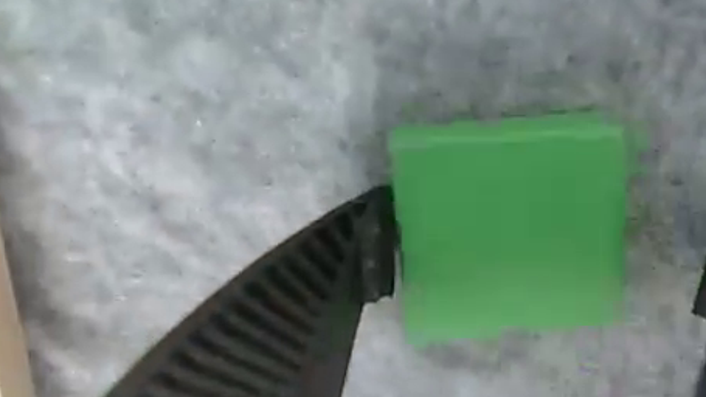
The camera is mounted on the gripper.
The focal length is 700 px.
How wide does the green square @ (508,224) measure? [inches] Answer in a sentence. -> A grasp on the green square @ (508,224) requires a jaw opening of about 1.5 in.
